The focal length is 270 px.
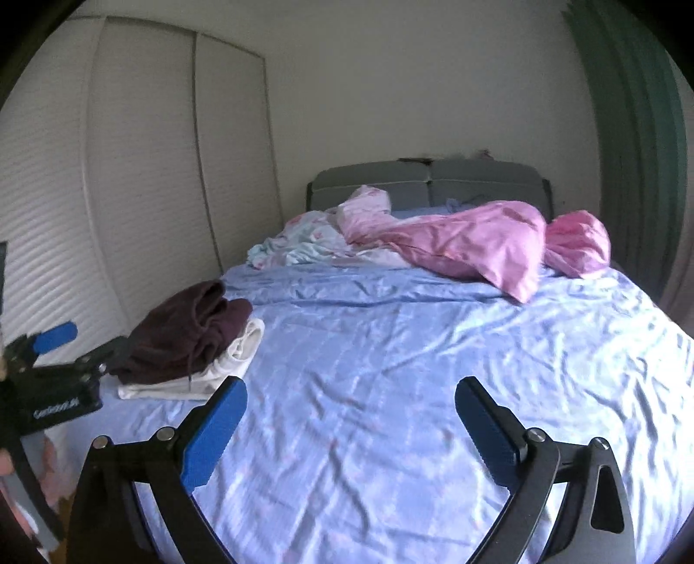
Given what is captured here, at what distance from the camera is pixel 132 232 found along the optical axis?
39.53 inches

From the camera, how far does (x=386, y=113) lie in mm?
1741

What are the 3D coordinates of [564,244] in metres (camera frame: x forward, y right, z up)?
(0.657, 0.694, 0.176)

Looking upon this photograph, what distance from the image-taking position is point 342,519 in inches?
9.07

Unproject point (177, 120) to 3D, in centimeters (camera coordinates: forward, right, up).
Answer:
(110.7, -107.2, 108.9)

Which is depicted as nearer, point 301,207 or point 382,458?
point 382,458

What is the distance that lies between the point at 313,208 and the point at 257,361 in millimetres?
1634

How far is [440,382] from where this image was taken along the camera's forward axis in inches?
15.85

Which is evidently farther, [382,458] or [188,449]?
[382,458]

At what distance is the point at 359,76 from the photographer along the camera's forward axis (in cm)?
163.9

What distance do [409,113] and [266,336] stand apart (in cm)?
199.9

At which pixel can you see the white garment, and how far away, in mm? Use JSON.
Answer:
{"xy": [226, 364], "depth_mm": 430}

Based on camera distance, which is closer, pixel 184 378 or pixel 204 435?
pixel 204 435

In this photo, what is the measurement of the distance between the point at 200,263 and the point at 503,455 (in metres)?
1.803

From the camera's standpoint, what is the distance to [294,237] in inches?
46.94

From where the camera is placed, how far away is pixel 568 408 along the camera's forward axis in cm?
29.2

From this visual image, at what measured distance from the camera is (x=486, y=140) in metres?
1.610

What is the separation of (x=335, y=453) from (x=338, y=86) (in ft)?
7.964
